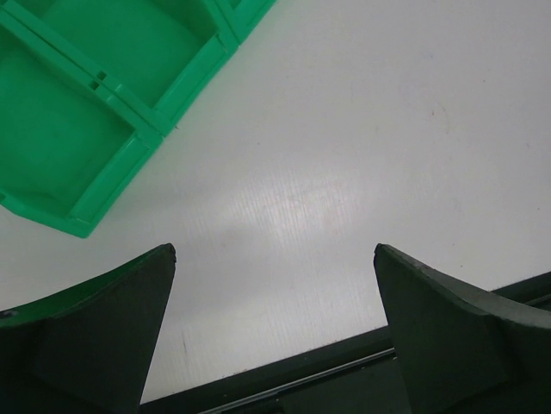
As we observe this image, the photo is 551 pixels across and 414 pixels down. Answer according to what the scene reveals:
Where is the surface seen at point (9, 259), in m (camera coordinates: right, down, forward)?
(-0.261, 0.045, 0.325)

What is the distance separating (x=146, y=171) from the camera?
0.349 m

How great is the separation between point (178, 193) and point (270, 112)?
0.134 meters

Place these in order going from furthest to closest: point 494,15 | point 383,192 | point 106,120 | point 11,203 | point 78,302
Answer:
1. point 494,15
2. point 383,192
3. point 106,120
4. point 11,203
5. point 78,302

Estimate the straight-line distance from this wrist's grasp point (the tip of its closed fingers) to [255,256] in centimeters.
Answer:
22.2

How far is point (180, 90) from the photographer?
0.318 meters

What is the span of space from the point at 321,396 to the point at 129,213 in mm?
288

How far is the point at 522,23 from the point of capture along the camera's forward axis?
1.430 feet

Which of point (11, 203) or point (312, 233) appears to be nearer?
point (11, 203)

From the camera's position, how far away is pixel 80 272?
0.336 metres

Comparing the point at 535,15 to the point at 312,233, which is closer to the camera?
the point at 312,233

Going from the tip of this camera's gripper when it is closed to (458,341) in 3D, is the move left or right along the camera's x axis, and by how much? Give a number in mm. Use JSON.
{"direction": "right", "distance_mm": 46}

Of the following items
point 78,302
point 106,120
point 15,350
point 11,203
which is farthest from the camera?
point 106,120

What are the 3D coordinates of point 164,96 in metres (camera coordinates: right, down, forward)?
(-0.105, -0.108, 0.312)

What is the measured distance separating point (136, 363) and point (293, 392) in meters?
0.309

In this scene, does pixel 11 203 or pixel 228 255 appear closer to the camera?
pixel 11 203

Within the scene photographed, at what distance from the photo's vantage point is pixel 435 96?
1.349ft

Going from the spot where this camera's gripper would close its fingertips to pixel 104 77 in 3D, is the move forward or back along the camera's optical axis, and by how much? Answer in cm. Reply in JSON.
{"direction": "forward", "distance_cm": 12.5}

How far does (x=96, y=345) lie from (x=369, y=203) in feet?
1.137

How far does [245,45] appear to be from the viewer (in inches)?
14.57

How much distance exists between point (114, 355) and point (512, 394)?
0.097 m

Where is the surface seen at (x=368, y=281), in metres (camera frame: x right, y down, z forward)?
(0.106, 0.080, 0.392)

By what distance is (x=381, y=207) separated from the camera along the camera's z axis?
0.396 meters

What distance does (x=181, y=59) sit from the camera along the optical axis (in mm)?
352

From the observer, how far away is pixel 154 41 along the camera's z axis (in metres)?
0.348

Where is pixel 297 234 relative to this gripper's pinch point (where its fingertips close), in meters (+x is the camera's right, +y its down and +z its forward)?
(0.024, 0.007, 0.227)

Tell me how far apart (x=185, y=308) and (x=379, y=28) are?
390mm
